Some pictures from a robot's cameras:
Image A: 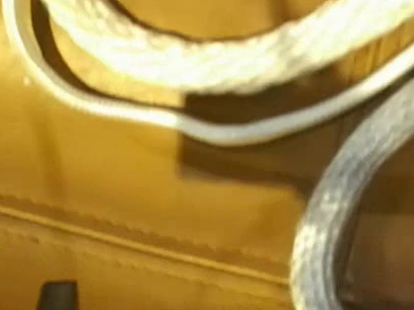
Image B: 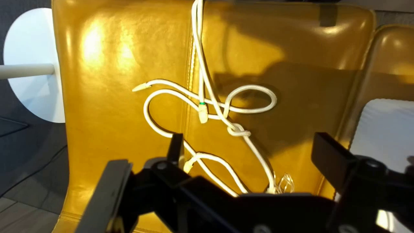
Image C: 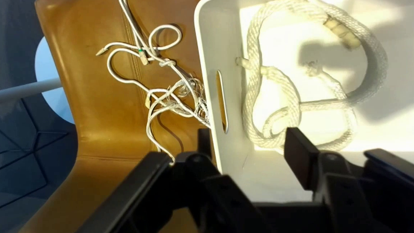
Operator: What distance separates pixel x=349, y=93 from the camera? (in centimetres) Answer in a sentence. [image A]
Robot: The distance between the lens and pixel x=349, y=93 is 22.5 centimetres.
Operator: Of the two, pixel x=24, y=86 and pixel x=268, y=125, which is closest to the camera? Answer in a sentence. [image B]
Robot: Of the two, pixel x=24, y=86 and pixel x=268, y=125, the one nearest the camera is pixel x=268, y=125.
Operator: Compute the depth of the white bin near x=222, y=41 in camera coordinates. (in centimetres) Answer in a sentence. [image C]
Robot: The white bin near x=222, y=41 lies at roughly 38.3 centimetres from the camera.
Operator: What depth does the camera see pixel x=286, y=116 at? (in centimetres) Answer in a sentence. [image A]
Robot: Relative to the camera, pixel x=286, y=116 sits at a depth of 23.4 centimetres.
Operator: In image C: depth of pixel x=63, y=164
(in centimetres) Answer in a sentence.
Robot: In camera coordinates, pixel x=63, y=164 has a depth of 185.5 centimetres.
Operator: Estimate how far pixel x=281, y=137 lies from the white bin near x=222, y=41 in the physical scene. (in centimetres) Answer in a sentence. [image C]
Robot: distance from the white bin near x=222, y=41 to pixel x=281, y=137 is roughly 20.8 centimetres
